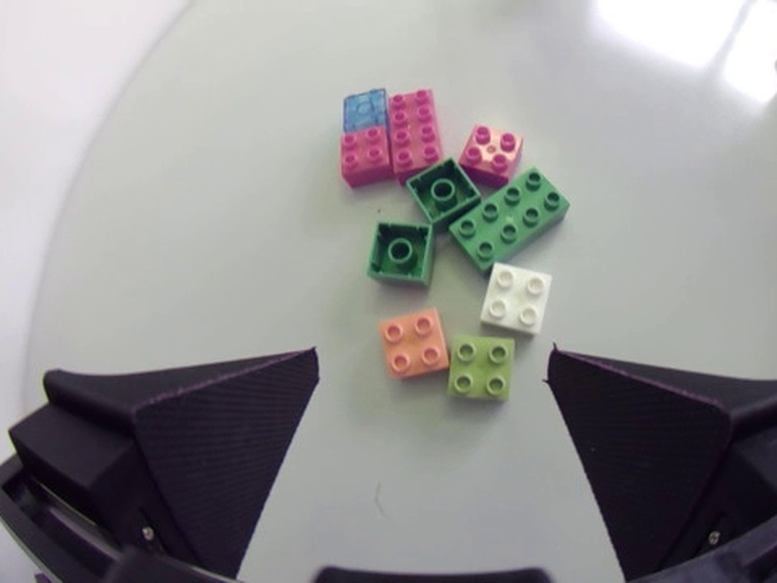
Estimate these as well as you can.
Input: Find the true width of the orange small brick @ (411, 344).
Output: 1.3 in
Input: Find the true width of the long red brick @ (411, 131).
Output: 1.2 in
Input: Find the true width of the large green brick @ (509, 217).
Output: 1.3 in
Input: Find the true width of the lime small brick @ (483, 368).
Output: 1.2 in
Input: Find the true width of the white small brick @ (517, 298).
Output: 1.2 in
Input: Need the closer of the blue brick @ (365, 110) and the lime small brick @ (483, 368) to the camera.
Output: the lime small brick
